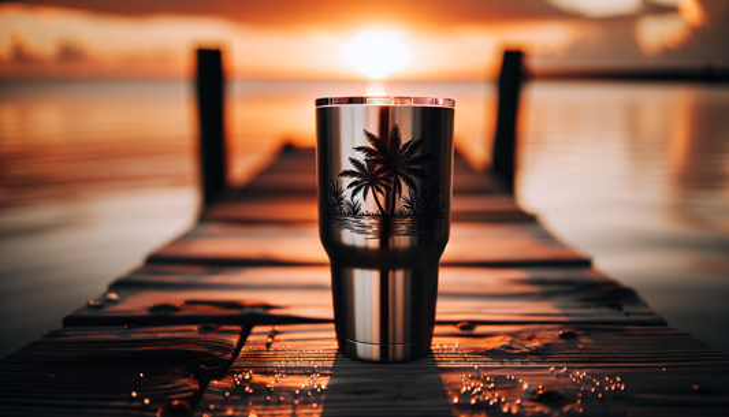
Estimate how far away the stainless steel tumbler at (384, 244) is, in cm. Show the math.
Edges: (384, 95), (384, 362)
Real size ≈ 19.3 cm
Size in pixels = 362 − 95 = 267 px
Focal length ≈ 810 px
Depth = focal length × real size ÷ size in pixels = 810 × 19.3 ÷ 267 = 58.6 cm
